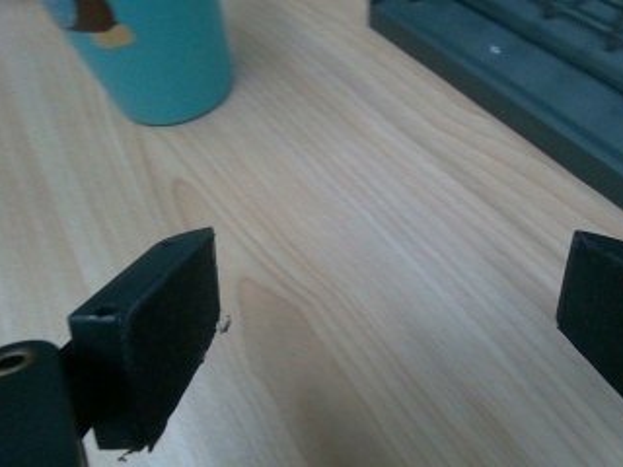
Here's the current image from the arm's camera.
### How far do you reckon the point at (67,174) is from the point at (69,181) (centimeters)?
Approximately 0.6 cm.

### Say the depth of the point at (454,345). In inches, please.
Roughly 5.3 in.

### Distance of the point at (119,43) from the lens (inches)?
I'd say 6.6 in.

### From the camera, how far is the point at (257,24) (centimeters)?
Close to 25.2 cm.

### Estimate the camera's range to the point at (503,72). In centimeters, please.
Estimated at 18.1 cm.

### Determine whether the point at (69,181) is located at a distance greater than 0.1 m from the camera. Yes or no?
Yes

